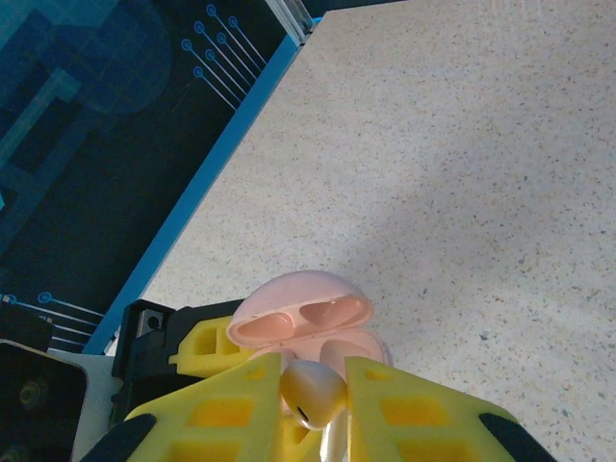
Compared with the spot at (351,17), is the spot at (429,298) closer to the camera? Yes
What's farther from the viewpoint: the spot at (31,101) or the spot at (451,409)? The spot at (31,101)
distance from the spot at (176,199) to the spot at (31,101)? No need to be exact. 0.25 m
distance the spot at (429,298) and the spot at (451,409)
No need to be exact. 0.30 m
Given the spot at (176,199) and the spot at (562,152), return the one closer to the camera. The spot at (562,152)
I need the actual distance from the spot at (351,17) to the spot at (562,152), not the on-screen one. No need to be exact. 0.43 m
